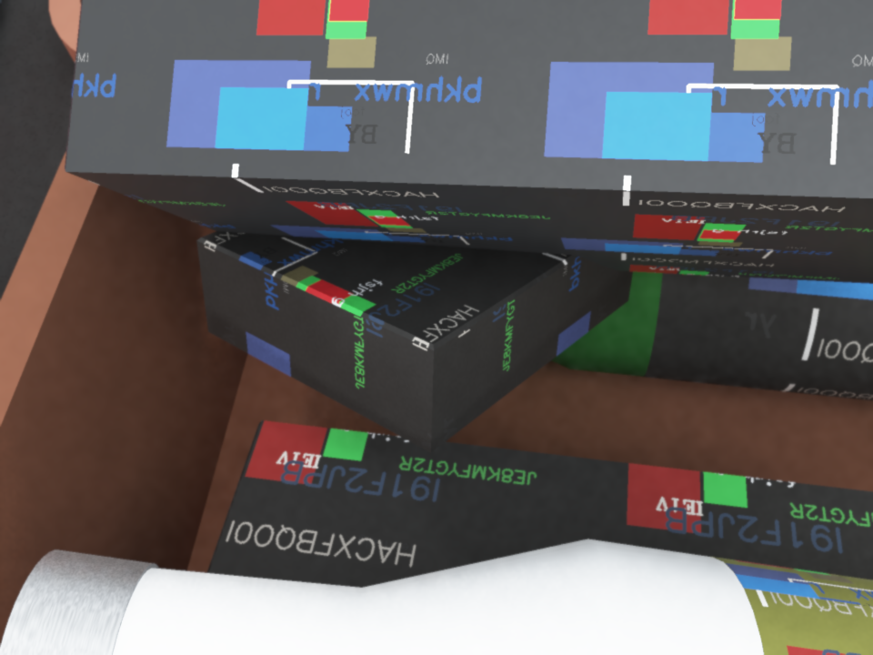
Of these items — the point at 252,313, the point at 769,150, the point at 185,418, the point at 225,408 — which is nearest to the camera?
the point at 769,150

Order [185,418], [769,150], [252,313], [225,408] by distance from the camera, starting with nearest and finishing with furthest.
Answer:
[769,150], [252,313], [185,418], [225,408]

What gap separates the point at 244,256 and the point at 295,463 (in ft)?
0.192

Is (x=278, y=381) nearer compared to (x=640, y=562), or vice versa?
(x=640, y=562)

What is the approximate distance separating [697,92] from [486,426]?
0.176m

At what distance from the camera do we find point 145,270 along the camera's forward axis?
234 millimetres

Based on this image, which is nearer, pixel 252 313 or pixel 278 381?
pixel 252 313

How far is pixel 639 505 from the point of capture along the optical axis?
0.219 meters

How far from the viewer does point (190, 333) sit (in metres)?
0.266

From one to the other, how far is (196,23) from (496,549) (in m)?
0.133

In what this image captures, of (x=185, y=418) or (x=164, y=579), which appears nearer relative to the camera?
(x=164, y=579)

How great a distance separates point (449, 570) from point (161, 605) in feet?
0.160

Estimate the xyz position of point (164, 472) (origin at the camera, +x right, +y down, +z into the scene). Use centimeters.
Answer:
(-7.8, 4.1, 25.7)

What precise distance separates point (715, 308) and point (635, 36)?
0.130 m

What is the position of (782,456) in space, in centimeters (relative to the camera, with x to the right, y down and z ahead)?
(10.9, 4.1, 28.4)

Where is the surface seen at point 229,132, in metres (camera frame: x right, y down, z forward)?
(-0.035, -0.033, 0.150)

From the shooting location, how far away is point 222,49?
0.498 ft

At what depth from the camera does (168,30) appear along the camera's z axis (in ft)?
0.505

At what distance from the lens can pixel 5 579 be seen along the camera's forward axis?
0.186m

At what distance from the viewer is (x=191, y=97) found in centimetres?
15.2

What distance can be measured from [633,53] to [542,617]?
0.290ft

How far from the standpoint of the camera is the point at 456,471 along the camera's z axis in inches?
8.96

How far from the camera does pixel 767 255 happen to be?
7.38 inches
